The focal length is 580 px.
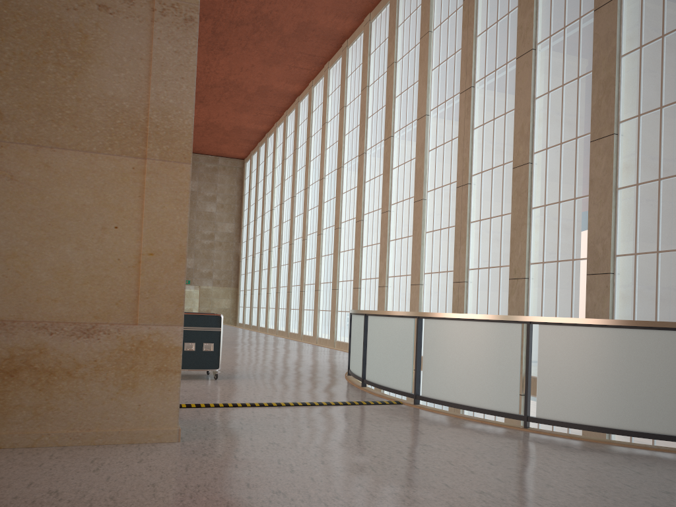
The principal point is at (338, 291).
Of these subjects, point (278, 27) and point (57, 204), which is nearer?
point (57, 204)

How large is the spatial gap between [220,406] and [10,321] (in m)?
4.01

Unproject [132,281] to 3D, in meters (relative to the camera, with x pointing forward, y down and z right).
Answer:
(7.22, -0.13, -2.54)

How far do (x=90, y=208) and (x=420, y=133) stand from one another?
19354 mm

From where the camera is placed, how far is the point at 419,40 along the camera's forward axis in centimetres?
2529

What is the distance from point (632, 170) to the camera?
46.6 ft

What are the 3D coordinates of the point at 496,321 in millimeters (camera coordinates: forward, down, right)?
(9563, 481, 2599)

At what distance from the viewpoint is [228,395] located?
11377mm

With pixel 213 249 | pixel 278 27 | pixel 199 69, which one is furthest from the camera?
pixel 213 249

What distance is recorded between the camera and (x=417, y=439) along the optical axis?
808 centimetres

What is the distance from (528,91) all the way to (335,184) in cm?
1785

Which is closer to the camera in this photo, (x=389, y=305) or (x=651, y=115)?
(x=651, y=115)

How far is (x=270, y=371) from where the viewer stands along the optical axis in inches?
629

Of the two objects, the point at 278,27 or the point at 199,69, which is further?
the point at 199,69

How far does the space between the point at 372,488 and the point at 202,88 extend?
136ft

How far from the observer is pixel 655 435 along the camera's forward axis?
809 cm

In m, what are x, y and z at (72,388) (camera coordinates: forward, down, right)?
(6.94, 1.15, -3.16)

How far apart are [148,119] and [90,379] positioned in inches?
129

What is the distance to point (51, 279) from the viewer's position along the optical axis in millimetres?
6909

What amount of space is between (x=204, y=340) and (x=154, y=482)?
801 centimetres

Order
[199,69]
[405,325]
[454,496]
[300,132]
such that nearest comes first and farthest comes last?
[454,496], [405,325], [199,69], [300,132]

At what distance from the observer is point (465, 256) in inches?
817

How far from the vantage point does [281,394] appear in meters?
11.8
